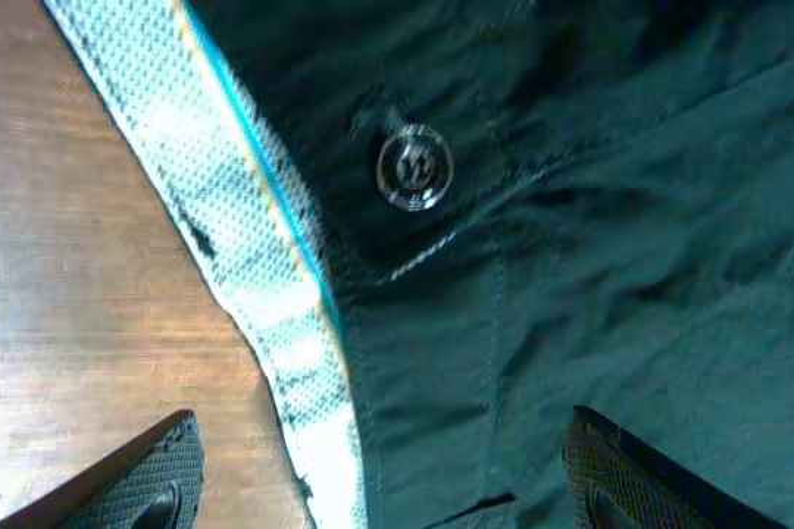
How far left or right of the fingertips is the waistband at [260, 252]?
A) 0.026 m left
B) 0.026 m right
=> A
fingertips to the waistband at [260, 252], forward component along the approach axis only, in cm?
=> 2.3 cm.
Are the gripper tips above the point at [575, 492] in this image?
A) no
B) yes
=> B
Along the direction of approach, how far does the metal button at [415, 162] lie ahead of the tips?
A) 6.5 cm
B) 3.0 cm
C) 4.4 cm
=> B
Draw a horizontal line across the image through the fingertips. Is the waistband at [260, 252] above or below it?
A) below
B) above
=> B
